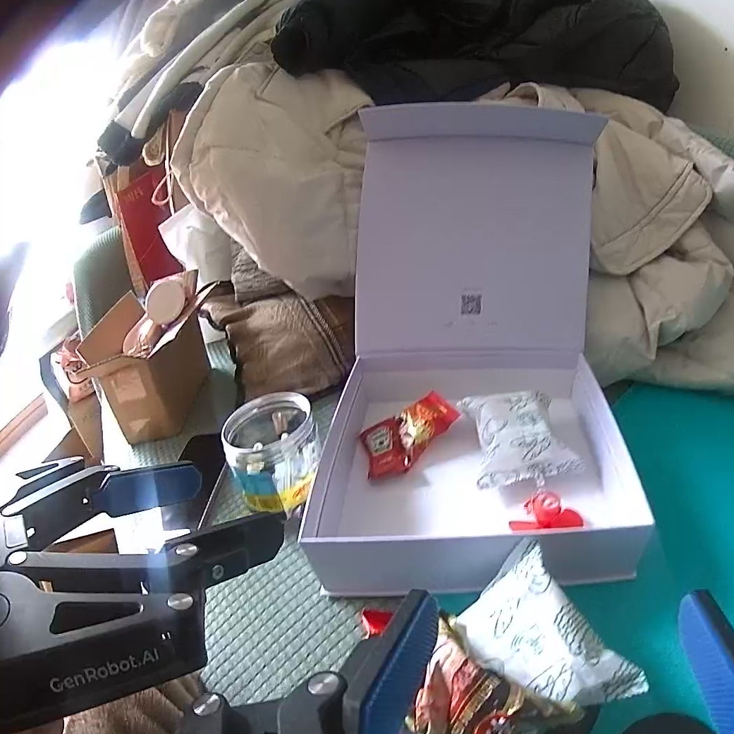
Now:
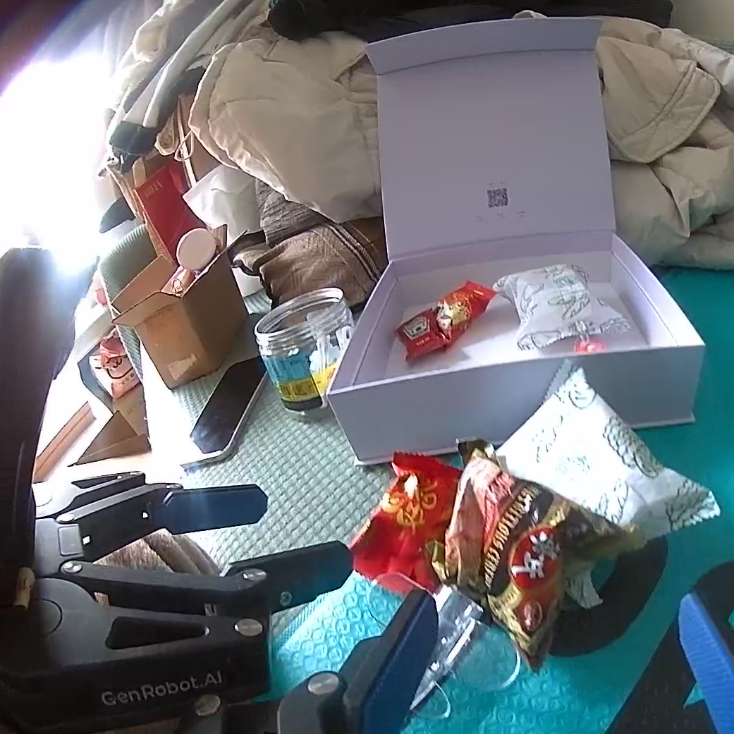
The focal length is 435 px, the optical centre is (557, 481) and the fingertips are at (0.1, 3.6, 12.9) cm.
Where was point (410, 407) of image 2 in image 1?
[374, 559]
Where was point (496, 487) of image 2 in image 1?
[462, 675]
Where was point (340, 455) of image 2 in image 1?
[305, 577]
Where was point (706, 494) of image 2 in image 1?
[638, 674]
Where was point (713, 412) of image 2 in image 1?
[654, 565]
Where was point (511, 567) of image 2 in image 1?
out of view
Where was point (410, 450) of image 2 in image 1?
[375, 591]
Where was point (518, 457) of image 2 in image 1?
[477, 629]
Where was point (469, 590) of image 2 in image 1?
out of view
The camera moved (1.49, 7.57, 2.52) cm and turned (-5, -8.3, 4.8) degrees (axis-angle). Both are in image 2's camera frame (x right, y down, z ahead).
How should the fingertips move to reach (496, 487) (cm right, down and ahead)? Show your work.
In image 1: (462, 675)
Lens distortion: too large to triangulate
Depth ≈ 17.7 cm
Right of the camera = (x - centre x) * depth / focal length = (496 - 557) * 17.7 / 435 = -2.5 cm
Down from the camera = (y - centre y) * depth / focal length = (487 - 481) * 17.7 / 435 = 0.2 cm
Offset = (right, down, depth) - fingertips = (-2.5, 0.2, 17.7) - (0.1, 3.6, 12.9) = (-2.6, -3.4, 4.8) cm
Between the fingers? no
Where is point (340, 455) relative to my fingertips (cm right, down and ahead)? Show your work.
In image 1: (305, 577)
Lens distortion: too large to triangulate
Depth ≈ 27.4 cm
Right of the camera ≈ -15.0 cm
Down from the camera ≈ -1.8 cm
Offset = (right, down, depth) - fingertips = (-15.0, -1.8, 27.4) - (0.1, 3.6, 12.9) = (-15.1, -5.4, 14.5) cm
Between the fingers? no
